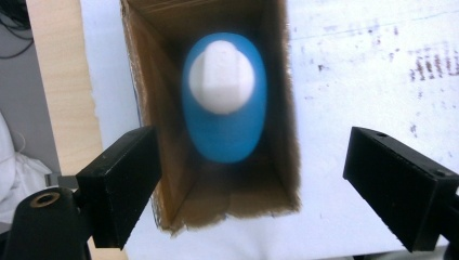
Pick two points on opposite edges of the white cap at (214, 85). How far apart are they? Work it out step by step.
Real size ≈ 3.2 cm
Opposite edges: (198, 102), (244, 56)
Apparent size = √((244 − 198)² + (102 − 56)²) = 65 px
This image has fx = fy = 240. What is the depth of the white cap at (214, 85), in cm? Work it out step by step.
Distance = focal length × real size / apparent size = 240 × 3.2 / 65 = 11.8 cm
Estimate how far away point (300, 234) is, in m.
0.315
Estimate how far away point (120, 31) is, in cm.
30.5
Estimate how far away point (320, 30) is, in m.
0.294
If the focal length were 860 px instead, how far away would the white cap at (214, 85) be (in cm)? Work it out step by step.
Distance = focal length × real size / apparent size = 860 × 3.2 / 65 = 42.3 cm
